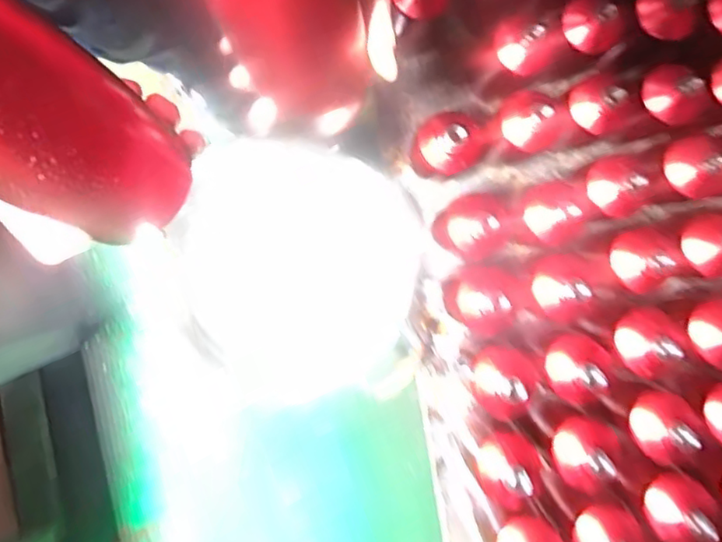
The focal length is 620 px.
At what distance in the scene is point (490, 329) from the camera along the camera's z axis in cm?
75.5

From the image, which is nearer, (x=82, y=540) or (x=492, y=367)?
(x=492, y=367)

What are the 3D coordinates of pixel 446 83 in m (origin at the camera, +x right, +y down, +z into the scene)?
(0.132, -0.289, 0.910)

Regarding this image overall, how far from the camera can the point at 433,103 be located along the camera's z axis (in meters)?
0.91

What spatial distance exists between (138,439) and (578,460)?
63.0 cm

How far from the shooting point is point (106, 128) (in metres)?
0.30

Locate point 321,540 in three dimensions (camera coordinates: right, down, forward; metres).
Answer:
(-0.056, 0.378, 0.960)

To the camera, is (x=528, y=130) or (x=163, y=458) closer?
(x=528, y=130)

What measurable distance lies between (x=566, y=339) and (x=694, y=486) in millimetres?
226

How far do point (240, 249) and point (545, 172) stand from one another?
472mm

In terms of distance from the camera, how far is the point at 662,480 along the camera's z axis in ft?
2.59

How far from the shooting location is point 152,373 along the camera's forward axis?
3.160ft

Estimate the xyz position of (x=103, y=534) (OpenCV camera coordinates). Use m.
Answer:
(-0.384, 0.382, 0.992)

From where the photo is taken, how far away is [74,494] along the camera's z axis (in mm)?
986

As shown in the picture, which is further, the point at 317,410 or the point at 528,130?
the point at 317,410

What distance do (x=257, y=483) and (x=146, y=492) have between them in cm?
18.3

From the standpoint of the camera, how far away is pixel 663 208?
91.4 centimetres

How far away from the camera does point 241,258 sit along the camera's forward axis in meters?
0.93

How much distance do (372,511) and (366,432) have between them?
0.361 ft

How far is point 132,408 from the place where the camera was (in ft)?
3.21

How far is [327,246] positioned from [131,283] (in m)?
0.31
